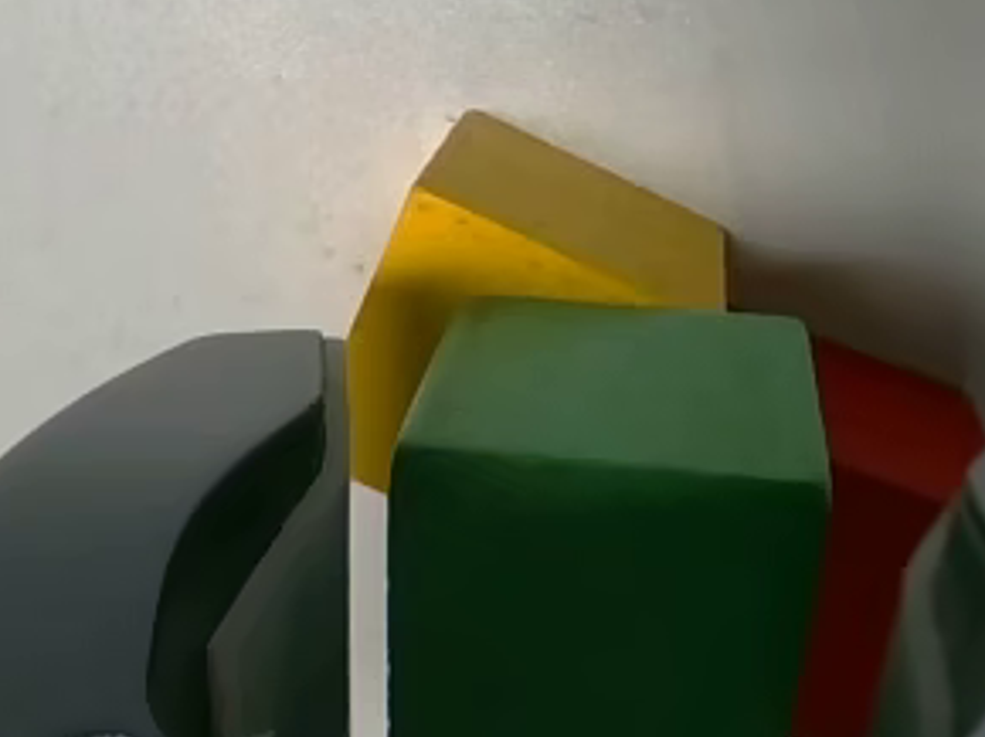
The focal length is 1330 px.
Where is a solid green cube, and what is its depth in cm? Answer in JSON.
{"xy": [606, 470], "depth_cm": 11.6}
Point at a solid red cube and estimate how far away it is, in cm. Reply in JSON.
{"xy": [901, 429], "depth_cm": 16.5}
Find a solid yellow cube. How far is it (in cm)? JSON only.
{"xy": [507, 215], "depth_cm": 15.1}
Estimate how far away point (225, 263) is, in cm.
20.4
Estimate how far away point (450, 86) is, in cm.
18.2
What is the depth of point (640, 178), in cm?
18.1
